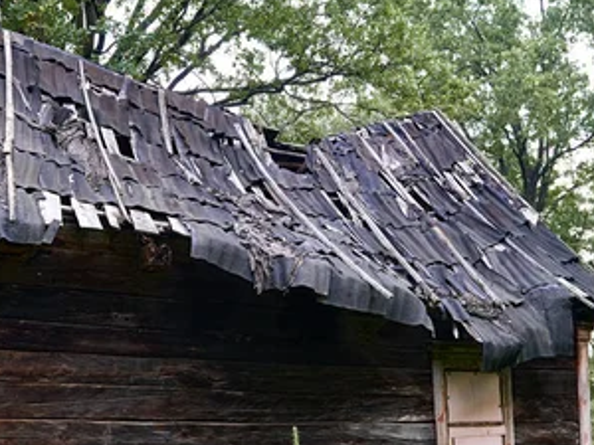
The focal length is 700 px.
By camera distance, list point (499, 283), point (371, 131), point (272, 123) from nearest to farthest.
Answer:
point (499, 283) → point (371, 131) → point (272, 123)

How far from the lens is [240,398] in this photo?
19.5ft

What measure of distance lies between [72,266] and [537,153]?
811 inches

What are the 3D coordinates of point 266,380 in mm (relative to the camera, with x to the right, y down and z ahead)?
(-271, 1393, 6118)

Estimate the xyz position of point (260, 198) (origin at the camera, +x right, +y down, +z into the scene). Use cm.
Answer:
(-34, -22, 657)

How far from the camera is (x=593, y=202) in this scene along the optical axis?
77.0ft

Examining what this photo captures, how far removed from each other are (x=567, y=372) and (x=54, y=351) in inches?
220

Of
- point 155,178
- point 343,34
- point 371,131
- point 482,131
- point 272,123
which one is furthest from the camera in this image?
point 482,131

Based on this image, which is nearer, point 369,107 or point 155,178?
point 155,178

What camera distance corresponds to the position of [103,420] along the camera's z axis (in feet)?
17.4

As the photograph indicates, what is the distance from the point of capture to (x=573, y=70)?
22.4 m

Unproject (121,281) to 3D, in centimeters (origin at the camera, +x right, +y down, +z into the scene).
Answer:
(-141, 48, 560)

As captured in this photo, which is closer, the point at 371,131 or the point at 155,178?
the point at 155,178

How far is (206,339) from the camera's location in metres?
5.90

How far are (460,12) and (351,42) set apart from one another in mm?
10998

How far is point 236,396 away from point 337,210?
225 cm

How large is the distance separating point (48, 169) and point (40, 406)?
1.77 meters

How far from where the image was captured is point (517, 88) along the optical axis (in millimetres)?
21013

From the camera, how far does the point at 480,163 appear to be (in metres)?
9.34

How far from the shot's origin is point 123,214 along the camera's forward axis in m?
5.12

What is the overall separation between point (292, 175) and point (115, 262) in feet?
8.16

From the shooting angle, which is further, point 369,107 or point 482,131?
point 482,131

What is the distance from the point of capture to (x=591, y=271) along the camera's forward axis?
7.88m
